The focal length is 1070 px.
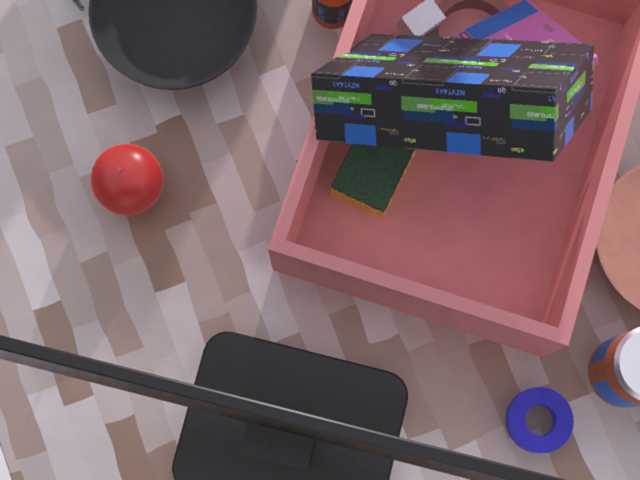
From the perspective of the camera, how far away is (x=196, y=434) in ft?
3.614

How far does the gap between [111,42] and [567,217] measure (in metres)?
0.530

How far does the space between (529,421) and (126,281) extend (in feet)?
1.478

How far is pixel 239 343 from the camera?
112.0 centimetres

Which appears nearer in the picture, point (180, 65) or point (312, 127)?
point (312, 127)

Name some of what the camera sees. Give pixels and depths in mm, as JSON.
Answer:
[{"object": "block", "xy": [421, 19], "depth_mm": 1139}]

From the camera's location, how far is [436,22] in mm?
1141

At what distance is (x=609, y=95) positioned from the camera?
114.8 centimetres

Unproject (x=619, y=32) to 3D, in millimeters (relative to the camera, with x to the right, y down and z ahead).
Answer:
(336, -233, 1198)

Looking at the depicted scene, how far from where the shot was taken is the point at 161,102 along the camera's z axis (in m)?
1.183

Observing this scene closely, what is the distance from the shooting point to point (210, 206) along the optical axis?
45.66 inches

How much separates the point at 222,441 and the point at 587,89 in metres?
0.508

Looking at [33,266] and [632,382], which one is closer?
[632,382]

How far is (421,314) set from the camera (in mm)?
1112

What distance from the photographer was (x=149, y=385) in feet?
2.019

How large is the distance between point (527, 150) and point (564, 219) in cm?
22.9

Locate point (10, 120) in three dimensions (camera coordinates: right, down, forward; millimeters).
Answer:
(-341, -132, 1178)

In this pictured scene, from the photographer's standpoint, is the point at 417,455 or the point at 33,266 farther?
the point at 33,266
